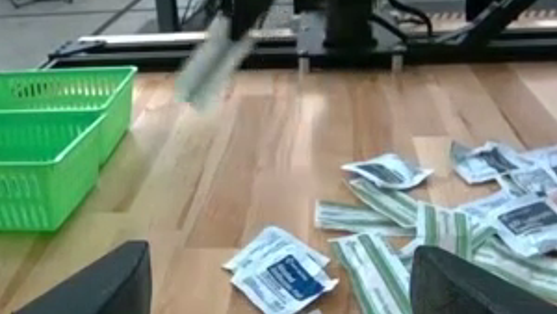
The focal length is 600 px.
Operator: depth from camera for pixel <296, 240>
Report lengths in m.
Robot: About 0.403 m.
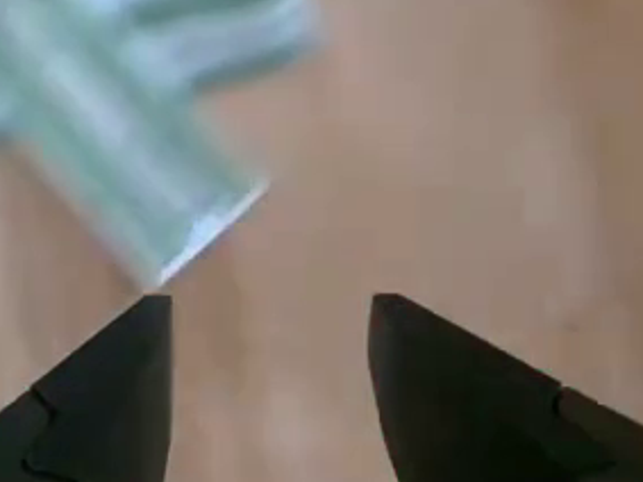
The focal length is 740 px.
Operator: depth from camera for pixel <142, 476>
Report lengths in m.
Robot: About 0.081 m.
